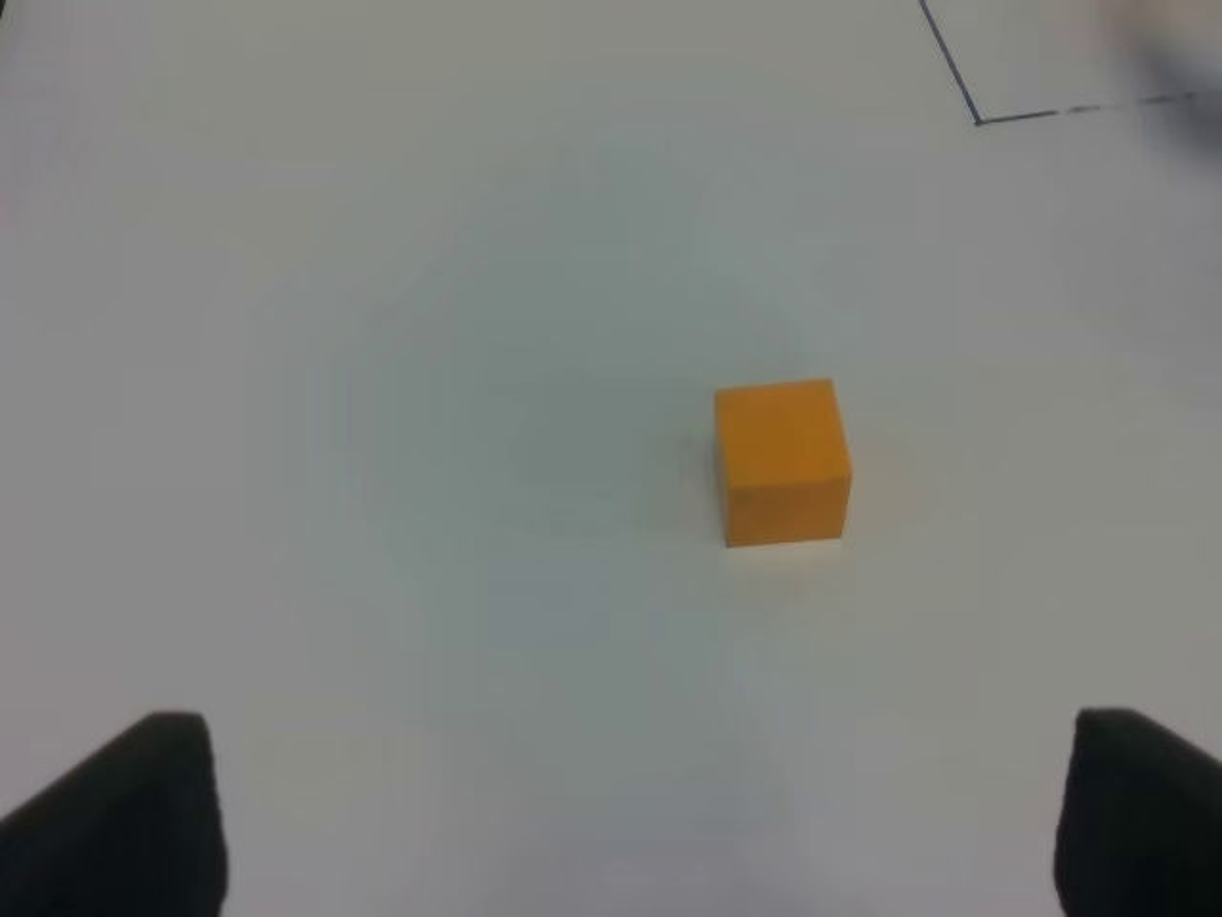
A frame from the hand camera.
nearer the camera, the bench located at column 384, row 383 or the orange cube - the orange cube
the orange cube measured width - 4.1 cm
